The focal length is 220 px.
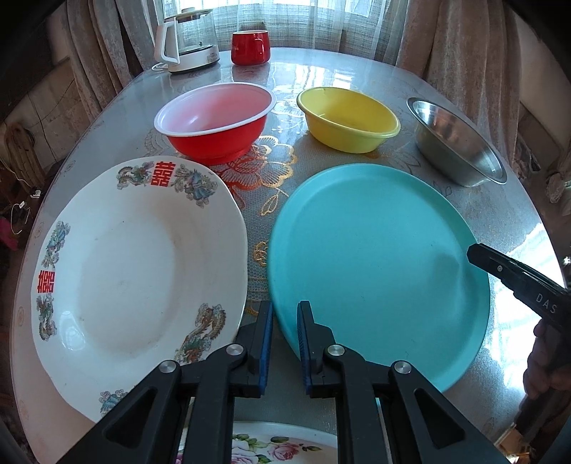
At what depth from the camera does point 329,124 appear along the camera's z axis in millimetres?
174

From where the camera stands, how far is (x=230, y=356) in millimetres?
72

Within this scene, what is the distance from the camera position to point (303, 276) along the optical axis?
143mm

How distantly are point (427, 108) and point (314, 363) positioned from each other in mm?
344

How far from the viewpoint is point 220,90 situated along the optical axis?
0.190m

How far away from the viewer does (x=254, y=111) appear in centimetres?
19.1

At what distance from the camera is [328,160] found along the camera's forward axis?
20.6 centimetres

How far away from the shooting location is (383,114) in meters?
0.209

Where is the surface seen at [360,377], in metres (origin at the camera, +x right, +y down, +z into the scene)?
(0.026, 0.043, 0.061)

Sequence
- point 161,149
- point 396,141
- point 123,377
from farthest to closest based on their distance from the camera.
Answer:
point 396,141
point 161,149
point 123,377

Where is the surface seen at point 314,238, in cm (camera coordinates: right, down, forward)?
(2.2, -0.7, 15.7)

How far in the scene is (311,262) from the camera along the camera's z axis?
14.9 cm

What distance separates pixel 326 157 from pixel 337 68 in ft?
1.294

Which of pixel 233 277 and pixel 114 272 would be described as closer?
pixel 233 277

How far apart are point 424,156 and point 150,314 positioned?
0.340 meters

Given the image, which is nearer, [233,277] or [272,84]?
[233,277]

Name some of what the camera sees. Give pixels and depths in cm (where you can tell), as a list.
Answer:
- glass kettle (186, 39)
- steel bowl (460, 143)
- floral plate (282, 446)
- red bowl (218, 121): 21.1 cm
- yellow bowl (350, 118): 23.8 cm
- teal plate (375, 257): 15.3 cm

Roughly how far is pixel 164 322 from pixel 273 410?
88 mm
